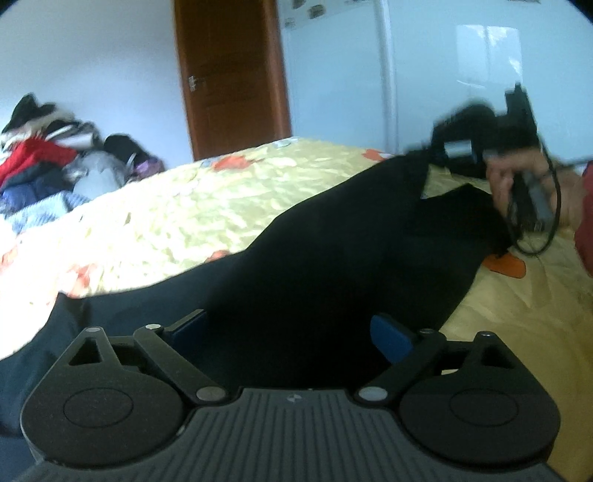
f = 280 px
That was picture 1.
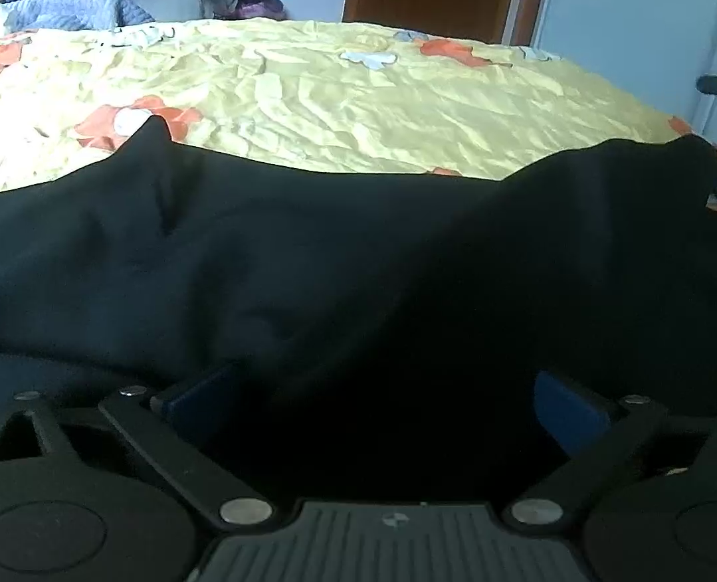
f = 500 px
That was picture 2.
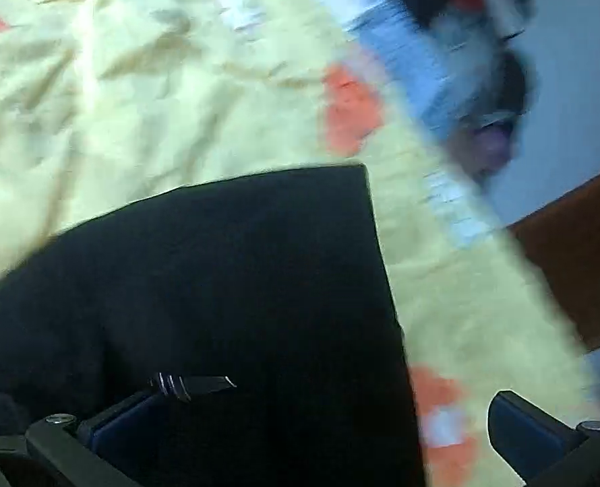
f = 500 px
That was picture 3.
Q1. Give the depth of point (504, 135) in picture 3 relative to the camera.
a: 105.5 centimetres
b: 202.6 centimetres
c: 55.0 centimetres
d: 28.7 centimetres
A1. b: 202.6 centimetres

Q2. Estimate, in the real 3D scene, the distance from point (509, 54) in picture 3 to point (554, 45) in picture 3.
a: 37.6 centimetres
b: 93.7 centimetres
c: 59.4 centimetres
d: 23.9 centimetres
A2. d: 23.9 centimetres

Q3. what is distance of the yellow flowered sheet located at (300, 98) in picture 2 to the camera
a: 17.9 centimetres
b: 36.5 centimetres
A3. b: 36.5 centimetres

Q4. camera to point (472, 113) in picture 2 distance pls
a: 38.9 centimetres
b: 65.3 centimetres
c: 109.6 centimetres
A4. a: 38.9 centimetres

